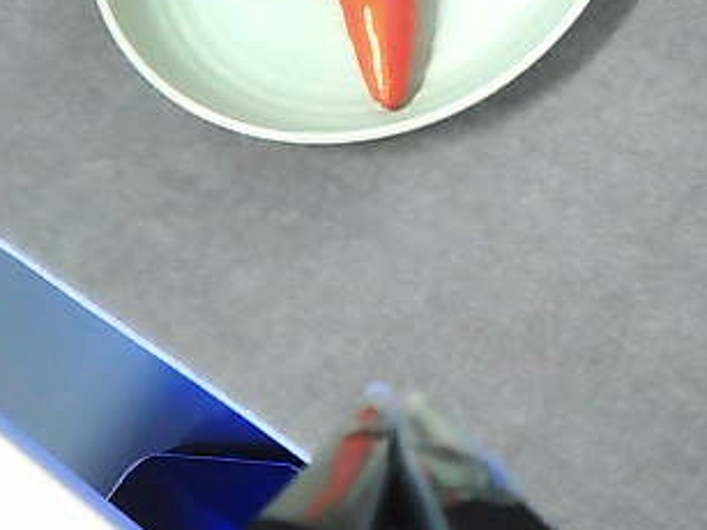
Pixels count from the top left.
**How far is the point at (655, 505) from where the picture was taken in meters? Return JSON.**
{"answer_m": 0.309}

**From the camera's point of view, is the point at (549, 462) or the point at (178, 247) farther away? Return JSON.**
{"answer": "point at (178, 247)"}

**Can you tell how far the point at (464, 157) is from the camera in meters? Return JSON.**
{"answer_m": 0.353}

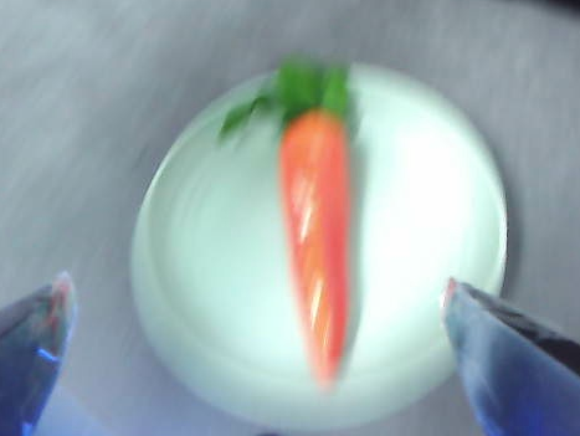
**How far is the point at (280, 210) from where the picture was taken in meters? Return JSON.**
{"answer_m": 0.333}

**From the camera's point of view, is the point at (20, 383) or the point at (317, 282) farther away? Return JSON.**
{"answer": "point at (317, 282)"}

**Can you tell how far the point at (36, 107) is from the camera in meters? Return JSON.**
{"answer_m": 0.403}

